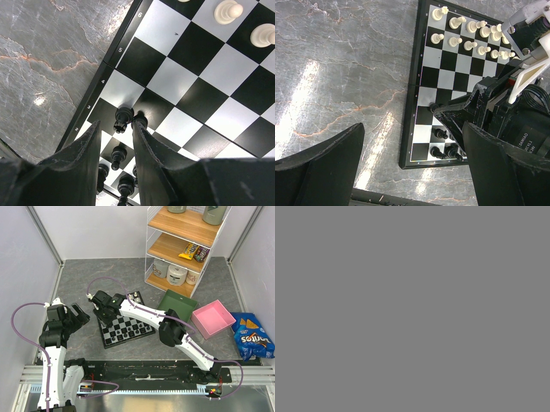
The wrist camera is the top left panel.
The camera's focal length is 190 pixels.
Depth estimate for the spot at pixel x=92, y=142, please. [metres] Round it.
Around 0.10 metres
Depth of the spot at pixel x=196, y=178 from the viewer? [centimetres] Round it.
Around 4 centimetres
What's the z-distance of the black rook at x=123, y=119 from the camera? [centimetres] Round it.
Around 17 centimetres
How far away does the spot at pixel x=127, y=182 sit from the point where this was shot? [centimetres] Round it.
Around 21 centimetres
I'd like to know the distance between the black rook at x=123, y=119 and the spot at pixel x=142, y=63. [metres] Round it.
Around 0.05 metres
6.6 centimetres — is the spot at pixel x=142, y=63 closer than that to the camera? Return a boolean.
False
